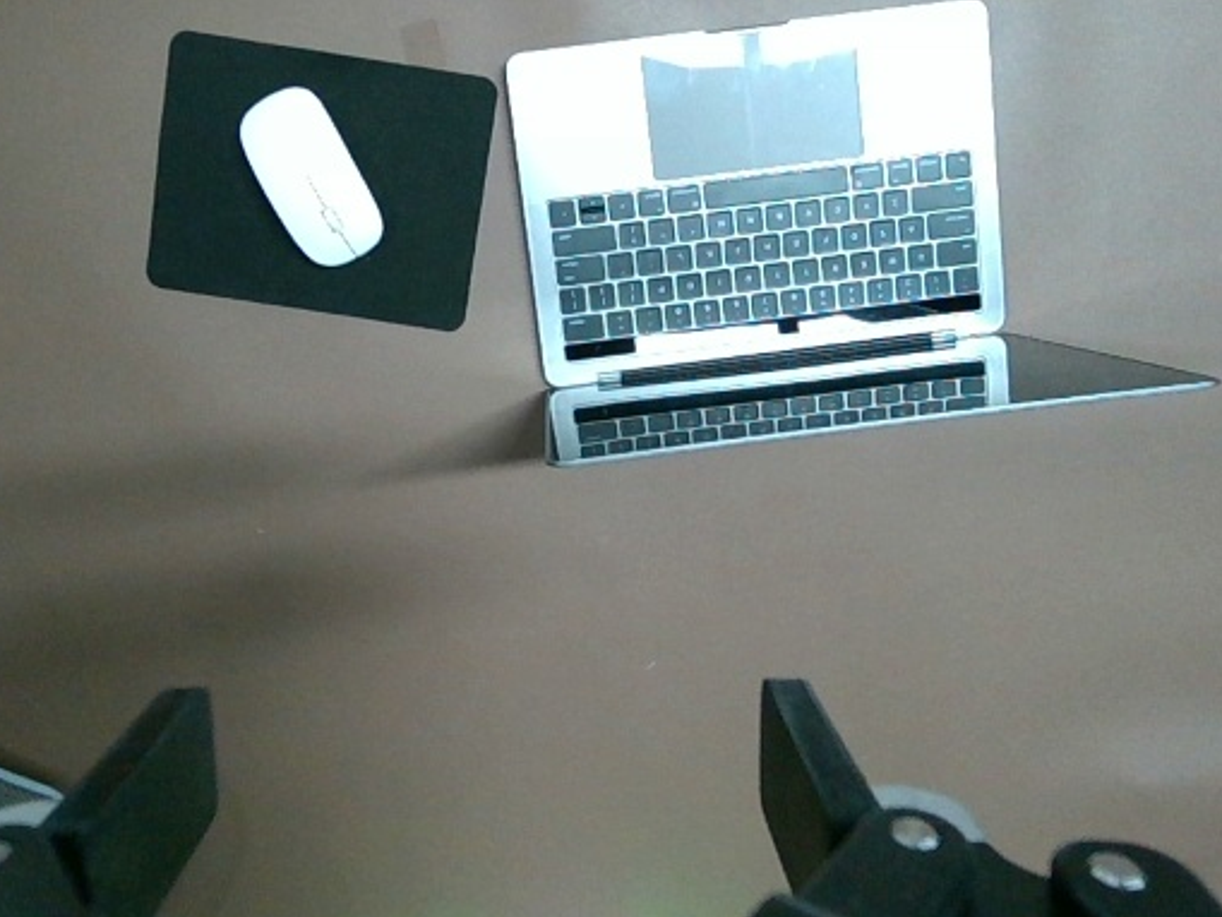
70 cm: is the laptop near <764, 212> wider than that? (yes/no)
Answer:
No
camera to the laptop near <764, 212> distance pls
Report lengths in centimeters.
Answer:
59.1
